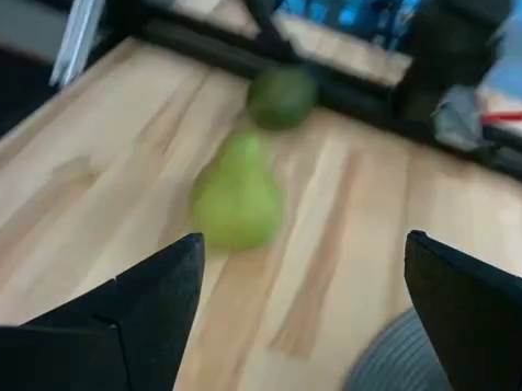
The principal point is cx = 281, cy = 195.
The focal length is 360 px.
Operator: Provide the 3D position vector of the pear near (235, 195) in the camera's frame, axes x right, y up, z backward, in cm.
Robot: -3.1, -0.3, -25.3
